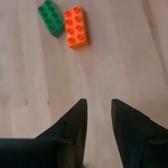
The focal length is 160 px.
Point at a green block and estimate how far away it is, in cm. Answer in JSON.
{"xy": [51, 17], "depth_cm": 27.7}
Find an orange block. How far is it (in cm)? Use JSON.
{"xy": [76, 27], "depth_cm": 25.1}
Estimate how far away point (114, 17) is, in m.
0.251
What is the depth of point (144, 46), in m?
0.227
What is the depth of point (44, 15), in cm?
28.0
